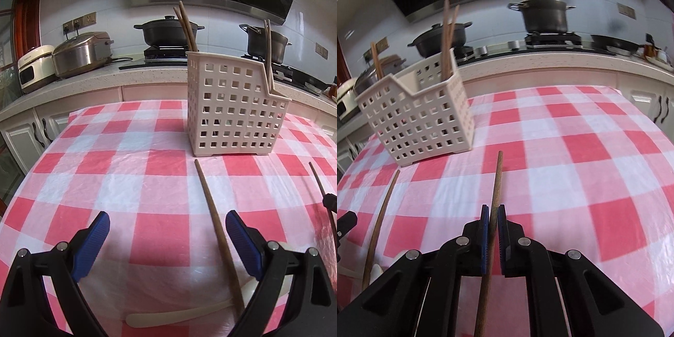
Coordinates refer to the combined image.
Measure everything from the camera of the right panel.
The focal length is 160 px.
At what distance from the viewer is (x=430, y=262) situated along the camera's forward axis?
0.062 m

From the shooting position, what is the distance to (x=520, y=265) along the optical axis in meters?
0.067

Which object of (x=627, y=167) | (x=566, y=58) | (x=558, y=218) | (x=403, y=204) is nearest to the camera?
(x=558, y=218)

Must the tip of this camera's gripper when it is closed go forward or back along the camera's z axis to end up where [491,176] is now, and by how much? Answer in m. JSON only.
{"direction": "forward", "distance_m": 0.061}

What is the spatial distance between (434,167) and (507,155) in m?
0.111

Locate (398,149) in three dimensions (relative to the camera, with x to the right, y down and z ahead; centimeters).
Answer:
(-17.0, -3.1, 21.4)

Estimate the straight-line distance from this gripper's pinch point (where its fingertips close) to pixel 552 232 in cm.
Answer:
5.4

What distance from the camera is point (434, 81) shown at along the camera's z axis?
0.709 feet

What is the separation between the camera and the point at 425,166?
0.753ft

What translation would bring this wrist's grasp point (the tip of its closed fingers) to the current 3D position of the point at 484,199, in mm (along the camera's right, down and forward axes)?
(-13, -5, 39)

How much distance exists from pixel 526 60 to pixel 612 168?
0.324 meters

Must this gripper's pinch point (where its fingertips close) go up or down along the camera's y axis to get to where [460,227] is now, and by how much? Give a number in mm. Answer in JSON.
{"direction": "down", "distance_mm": 20}

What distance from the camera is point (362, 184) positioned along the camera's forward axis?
0.776 feet

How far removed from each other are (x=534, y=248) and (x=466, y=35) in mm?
1051

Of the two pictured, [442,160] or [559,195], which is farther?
[442,160]

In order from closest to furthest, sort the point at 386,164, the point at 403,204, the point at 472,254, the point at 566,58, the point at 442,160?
1. the point at 472,254
2. the point at 403,204
3. the point at 442,160
4. the point at 386,164
5. the point at 566,58

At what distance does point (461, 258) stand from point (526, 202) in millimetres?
98

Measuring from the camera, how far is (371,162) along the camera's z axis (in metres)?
0.293

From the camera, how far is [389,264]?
0.120m

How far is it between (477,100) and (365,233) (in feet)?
1.250

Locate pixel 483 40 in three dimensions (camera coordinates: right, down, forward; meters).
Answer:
(-0.112, -0.755, 0.717)

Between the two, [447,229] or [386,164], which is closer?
[447,229]

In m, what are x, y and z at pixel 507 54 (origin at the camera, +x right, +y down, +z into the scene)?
(0.013, -0.335, 0.385)

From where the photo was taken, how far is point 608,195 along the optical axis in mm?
142

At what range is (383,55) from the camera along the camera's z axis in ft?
2.147

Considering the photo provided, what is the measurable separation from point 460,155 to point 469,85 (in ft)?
0.858

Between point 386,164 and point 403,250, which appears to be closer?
point 403,250
